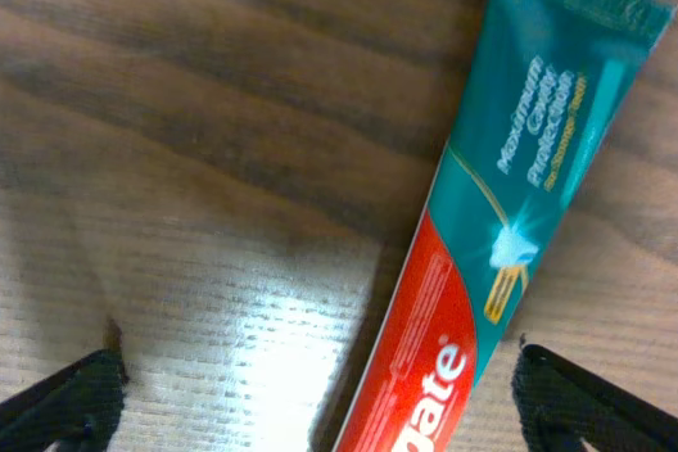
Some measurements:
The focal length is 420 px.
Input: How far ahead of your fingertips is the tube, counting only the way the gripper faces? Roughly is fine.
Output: 1 cm.
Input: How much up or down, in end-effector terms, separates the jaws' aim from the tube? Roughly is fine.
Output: The tube is 7 cm up.
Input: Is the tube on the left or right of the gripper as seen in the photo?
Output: Right, judging by the image.
